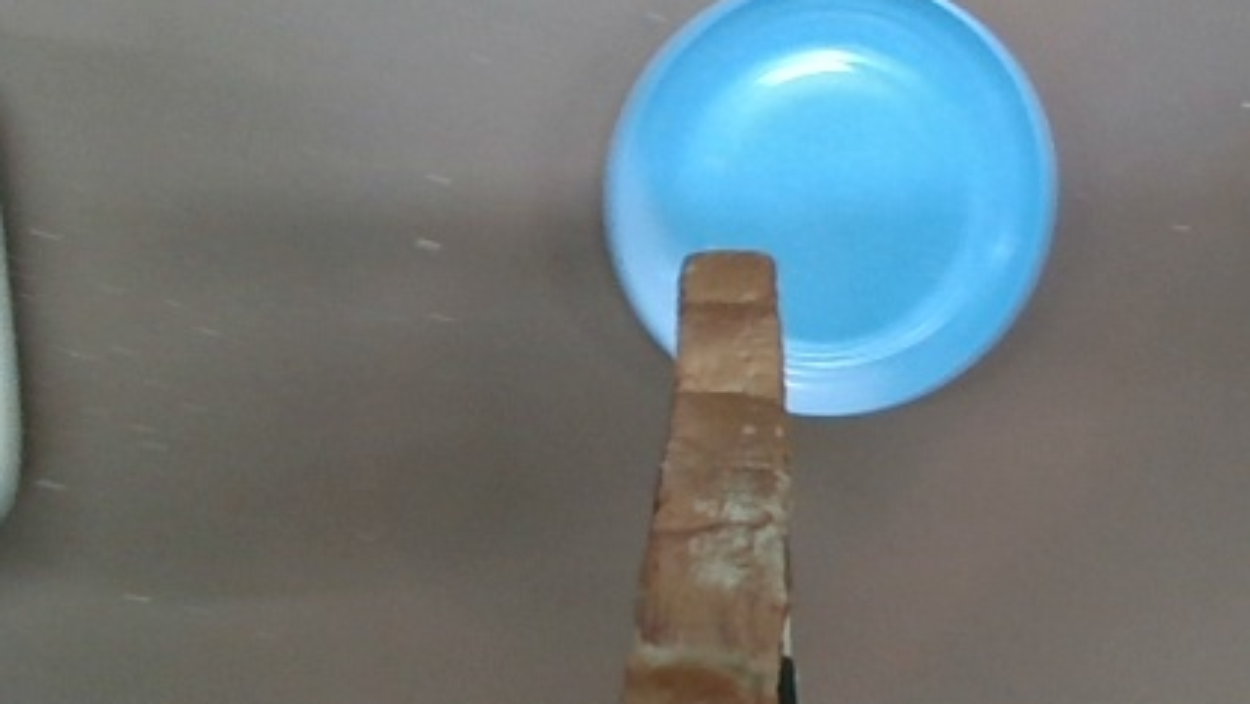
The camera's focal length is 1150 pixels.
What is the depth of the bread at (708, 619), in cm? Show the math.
True size ≈ 1.8 cm
Edges: (637, 612), (785, 627)
Size in the image = √((785 - 637)² + (627 - 612)²) = 149 px
Distance = focal length × true size / size in the image = 1150 × 1.8 / 149 = 13.9 cm
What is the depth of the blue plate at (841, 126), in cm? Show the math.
True size ≈ 20.1 cm
Edges: (634, 89), (1031, 283)
Size in the image = √((1031 - 634)² + (283 - 89)²) = 442 px
Distance = focal length × true size / size in the image = 1150 × 20.1 / 442 = 52.3 cm
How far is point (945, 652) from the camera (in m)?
0.598
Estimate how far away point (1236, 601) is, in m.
0.618
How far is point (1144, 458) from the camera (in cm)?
59.0
